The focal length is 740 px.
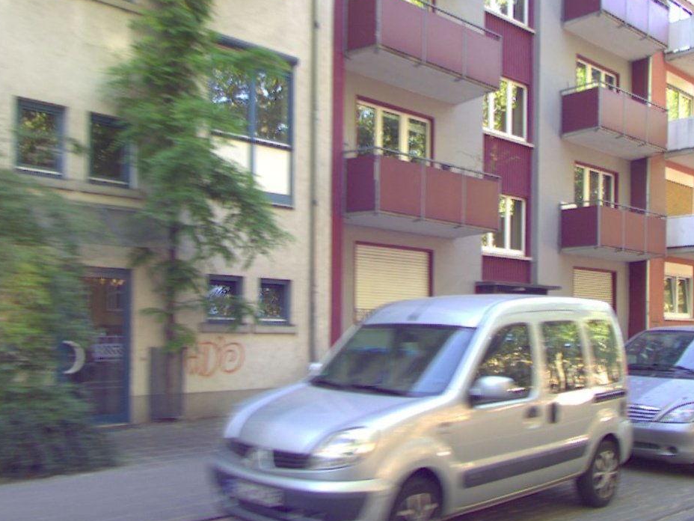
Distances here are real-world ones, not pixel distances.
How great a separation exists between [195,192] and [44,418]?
3508 millimetres

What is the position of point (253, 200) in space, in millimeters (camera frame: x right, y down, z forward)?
(-1258, -768, 9949)

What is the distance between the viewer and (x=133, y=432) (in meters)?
9.50

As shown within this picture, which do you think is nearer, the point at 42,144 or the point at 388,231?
the point at 42,144

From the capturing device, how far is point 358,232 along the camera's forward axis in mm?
14444

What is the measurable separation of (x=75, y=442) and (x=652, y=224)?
17123 millimetres

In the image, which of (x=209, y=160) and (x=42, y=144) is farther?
(x=209, y=160)

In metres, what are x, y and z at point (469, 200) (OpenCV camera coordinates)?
(2.40, -1.11, 14.99)

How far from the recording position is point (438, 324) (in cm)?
563

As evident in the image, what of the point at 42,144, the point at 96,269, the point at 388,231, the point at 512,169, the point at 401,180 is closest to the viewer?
the point at 42,144

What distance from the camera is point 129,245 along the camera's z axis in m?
10.6

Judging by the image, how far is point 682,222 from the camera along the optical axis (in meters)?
21.9

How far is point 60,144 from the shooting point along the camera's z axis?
8361mm

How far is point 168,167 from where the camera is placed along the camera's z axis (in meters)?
9.34

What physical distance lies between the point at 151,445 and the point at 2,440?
226 cm

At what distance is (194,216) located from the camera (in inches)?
417

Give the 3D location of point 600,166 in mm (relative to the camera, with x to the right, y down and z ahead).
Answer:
(6926, -2436, 21000)

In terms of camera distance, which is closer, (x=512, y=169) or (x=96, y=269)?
(x=96, y=269)

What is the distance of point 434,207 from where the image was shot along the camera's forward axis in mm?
14255

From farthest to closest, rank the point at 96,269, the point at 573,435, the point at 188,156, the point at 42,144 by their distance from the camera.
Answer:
1. the point at 96,269
2. the point at 188,156
3. the point at 42,144
4. the point at 573,435

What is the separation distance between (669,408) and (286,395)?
480 cm

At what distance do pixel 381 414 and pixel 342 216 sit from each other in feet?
31.2

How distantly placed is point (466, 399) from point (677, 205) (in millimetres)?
20285
